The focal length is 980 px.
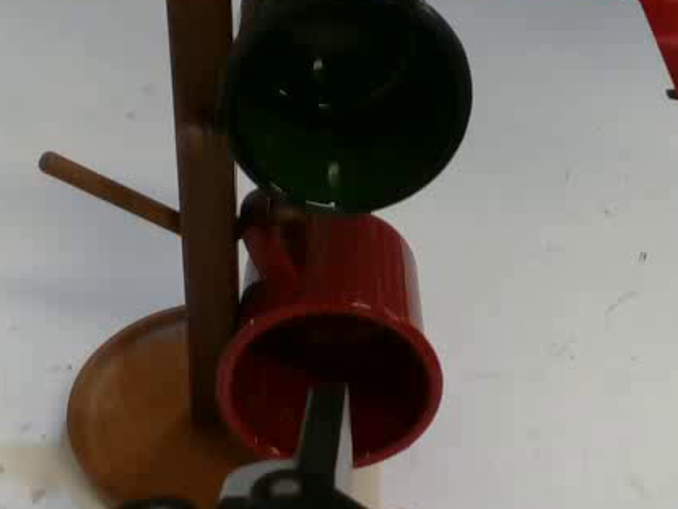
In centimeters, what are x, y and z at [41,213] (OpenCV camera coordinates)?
(-19.3, -2.7, 65.2)

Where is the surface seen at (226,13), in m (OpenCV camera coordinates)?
(-0.039, -0.085, 0.346)

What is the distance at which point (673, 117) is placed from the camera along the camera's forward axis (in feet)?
2.546

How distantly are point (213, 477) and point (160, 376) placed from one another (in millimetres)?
73

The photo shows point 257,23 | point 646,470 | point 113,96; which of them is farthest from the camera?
point 113,96

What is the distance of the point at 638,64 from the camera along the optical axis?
0.839 meters

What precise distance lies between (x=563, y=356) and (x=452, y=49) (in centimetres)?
28.6

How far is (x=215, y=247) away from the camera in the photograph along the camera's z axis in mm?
420

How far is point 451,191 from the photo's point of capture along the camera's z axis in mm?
692

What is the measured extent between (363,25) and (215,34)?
8.3 cm

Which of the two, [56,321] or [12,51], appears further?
[12,51]

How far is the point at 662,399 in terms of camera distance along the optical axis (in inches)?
21.69

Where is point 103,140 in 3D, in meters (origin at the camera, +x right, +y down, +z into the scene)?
(-0.169, -0.082, 0.718)

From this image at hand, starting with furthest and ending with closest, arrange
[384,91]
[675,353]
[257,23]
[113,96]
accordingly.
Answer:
[113,96], [675,353], [384,91], [257,23]

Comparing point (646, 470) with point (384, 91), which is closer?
point (384, 91)

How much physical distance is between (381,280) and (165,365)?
0.159m

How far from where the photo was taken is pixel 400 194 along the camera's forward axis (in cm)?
37.0

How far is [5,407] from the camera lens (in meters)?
0.532

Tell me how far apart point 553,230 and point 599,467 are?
0.197m

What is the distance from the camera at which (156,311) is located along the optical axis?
556mm

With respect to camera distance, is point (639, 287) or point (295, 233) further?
point (639, 287)

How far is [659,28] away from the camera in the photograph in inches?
41.83

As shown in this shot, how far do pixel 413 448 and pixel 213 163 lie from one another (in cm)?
20.9
